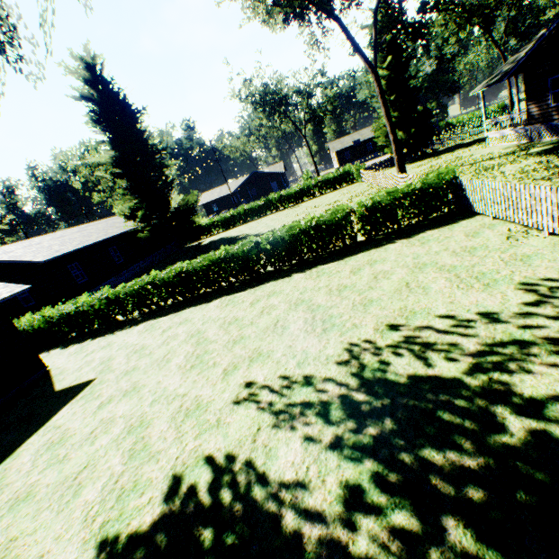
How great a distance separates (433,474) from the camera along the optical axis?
144 inches

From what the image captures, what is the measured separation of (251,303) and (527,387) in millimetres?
8488

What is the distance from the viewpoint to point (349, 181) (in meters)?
35.7

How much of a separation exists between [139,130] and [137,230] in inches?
387

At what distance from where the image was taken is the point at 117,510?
4.90 metres

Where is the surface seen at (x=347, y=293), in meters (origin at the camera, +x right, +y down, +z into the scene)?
(2.14, 0.43, 9.11)

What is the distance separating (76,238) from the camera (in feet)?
82.8

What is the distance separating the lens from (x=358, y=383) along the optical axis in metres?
5.49

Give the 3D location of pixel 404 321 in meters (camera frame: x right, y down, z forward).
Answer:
(2.92, 0.99, 6.70)

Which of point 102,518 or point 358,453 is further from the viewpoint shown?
point 102,518

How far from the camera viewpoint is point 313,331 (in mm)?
7754

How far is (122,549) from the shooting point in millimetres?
4259

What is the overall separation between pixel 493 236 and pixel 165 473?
35.1ft

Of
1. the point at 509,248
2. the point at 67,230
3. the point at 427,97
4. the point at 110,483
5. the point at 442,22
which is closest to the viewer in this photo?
the point at 110,483

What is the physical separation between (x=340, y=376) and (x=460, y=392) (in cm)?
208

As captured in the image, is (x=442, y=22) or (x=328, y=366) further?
(x=442, y=22)

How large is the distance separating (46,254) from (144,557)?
76.0ft

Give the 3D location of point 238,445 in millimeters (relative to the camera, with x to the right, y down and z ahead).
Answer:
(-729, 2981, 5213)

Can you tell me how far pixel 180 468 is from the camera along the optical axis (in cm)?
522

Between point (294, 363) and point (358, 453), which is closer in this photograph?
point (358, 453)

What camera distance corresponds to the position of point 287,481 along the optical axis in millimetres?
4280

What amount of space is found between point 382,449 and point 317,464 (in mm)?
984

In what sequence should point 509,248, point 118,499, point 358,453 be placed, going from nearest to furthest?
1. point 358,453
2. point 118,499
3. point 509,248
